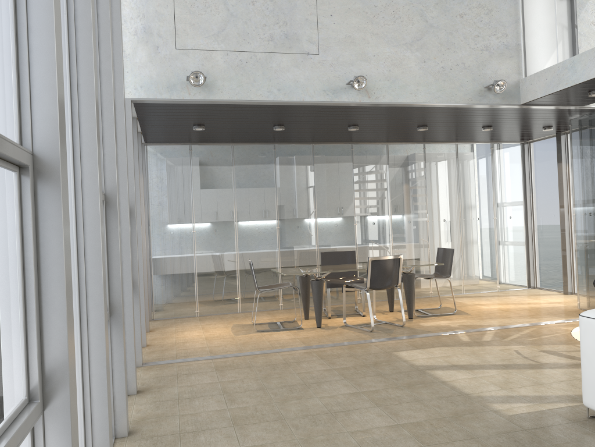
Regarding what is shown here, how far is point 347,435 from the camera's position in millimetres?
3271

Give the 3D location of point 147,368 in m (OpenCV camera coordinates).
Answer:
(-1.49, 1.43, 5.12)

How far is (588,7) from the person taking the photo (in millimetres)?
6542

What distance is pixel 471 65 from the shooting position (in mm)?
6127

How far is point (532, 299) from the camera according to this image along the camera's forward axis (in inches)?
325

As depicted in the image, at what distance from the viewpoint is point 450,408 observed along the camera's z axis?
3.65 m

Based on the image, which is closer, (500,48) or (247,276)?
(500,48)

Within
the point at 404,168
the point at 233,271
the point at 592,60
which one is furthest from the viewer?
the point at 404,168

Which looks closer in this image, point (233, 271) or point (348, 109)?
point (348, 109)

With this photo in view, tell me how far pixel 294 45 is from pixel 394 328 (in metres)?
3.59

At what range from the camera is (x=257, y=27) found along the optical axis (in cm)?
551

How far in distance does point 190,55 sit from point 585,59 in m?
4.07

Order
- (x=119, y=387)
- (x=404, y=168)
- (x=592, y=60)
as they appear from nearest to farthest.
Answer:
(x=119, y=387)
(x=592, y=60)
(x=404, y=168)

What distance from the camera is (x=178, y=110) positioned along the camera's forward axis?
578 cm

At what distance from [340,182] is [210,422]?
5.58 metres

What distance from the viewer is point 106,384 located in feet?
8.28

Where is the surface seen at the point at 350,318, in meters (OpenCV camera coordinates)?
(0.76, 1.34, 7.34)

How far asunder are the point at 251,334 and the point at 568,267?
18.1 ft

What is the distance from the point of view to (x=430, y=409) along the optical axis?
366 centimetres

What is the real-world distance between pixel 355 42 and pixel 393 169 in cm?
343

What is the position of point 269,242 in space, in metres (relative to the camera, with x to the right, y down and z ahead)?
(-0.44, 0.31, 8.29)

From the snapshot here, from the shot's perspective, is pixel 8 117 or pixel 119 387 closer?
pixel 8 117

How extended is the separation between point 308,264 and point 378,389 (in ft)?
14.4
